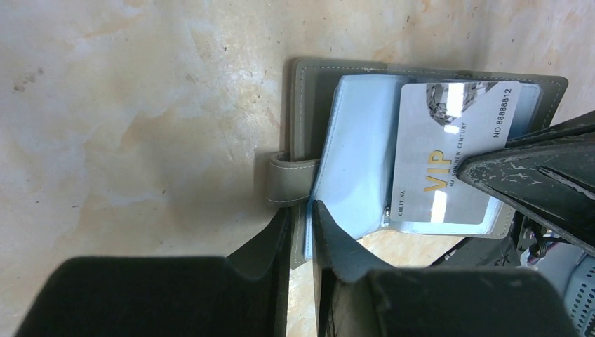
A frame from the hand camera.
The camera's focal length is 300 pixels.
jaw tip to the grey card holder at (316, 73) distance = 6cm
